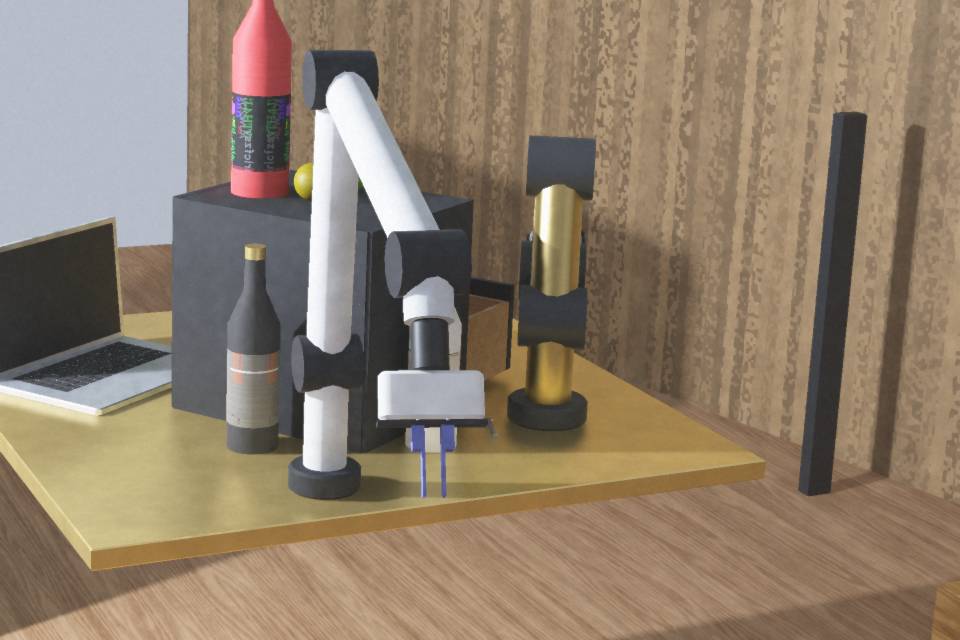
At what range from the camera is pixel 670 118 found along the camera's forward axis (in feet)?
19.677

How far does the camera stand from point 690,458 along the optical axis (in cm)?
298.7

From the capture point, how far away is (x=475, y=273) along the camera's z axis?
6.818m

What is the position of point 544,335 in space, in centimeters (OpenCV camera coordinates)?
(9.8, 2.4, 305.5)

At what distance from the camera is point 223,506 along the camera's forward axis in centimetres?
271.1

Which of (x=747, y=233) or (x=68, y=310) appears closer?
(x=68, y=310)

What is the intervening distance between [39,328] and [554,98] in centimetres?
336.2

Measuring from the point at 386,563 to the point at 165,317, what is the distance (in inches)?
53.94

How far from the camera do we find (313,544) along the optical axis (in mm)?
4879

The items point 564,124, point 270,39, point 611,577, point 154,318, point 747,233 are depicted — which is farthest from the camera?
point 564,124

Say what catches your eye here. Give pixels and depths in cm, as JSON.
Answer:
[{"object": "laptop", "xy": [73, 324], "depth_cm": 331.2}]

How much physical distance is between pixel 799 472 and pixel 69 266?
2.782m

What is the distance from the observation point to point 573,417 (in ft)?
10.117

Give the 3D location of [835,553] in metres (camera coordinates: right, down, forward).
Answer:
(0.879, 0.577, 4.979)

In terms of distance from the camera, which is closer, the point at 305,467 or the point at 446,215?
the point at 305,467

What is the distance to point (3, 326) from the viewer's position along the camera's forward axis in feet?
10.388

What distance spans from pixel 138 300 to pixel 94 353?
12.040 ft

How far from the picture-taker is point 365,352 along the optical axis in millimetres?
2904
